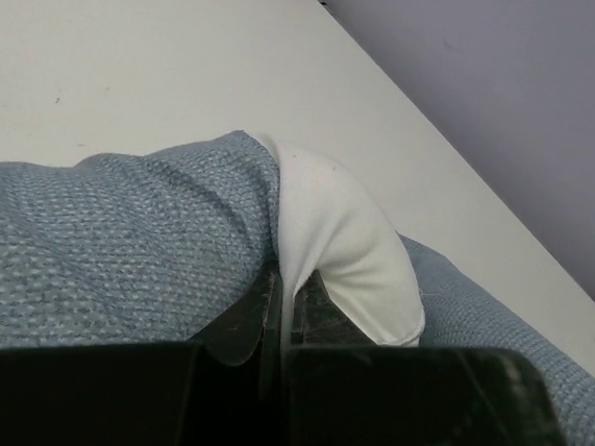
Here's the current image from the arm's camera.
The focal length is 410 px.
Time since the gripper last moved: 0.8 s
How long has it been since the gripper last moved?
It has been 0.8 s since the gripper last moved.
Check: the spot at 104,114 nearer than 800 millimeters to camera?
Yes.
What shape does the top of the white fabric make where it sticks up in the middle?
It makes a rounded, folded hump that curves down to the right.
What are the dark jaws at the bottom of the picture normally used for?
Gripping and picking things up
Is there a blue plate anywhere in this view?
No, there is no blue plate in view.
